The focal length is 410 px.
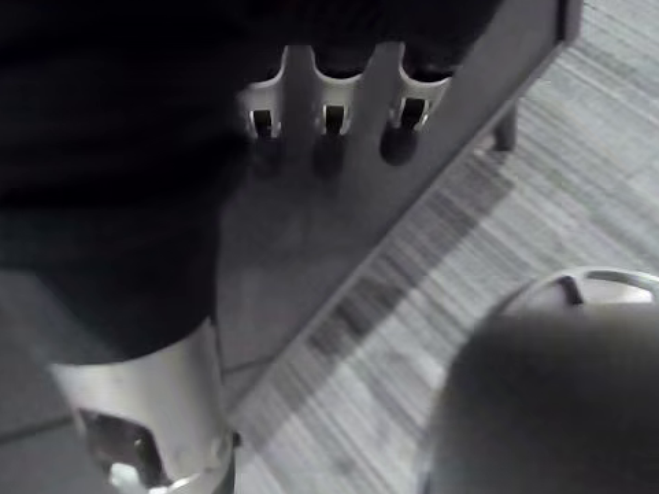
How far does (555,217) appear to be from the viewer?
1.898 ft

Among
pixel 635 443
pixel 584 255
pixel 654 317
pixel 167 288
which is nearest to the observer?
pixel 167 288

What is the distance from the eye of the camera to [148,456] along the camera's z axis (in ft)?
0.237

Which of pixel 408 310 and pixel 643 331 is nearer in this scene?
pixel 643 331

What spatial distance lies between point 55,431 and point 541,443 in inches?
6.20

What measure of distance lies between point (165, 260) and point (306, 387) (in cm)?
68.4

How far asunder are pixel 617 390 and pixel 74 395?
0.436 ft

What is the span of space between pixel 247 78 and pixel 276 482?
2.563ft

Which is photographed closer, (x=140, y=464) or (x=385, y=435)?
(x=140, y=464)

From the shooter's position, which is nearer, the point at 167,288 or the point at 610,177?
the point at 167,288

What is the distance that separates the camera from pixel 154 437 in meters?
0.071

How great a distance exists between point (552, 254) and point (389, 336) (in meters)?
0.247

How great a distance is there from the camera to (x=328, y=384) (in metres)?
0.681

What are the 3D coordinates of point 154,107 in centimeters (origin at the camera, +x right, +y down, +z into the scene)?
(-2.0, -1.6, 4.6)

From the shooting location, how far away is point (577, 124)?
1.915 ft

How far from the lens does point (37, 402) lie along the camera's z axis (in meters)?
0.129

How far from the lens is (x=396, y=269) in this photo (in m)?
0.657

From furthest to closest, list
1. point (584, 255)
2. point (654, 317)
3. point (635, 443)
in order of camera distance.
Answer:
point (584, 255) > point (654, 317) > point (635, 443)

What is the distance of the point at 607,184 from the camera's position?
56.0cm

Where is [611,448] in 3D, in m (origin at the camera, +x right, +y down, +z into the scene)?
(0.071, 0.051, 0.108)

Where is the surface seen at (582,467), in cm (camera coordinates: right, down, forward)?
(6.4, 5.6, 10.8)

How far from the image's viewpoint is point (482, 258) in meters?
0.607

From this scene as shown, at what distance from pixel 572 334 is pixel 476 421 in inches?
1.62
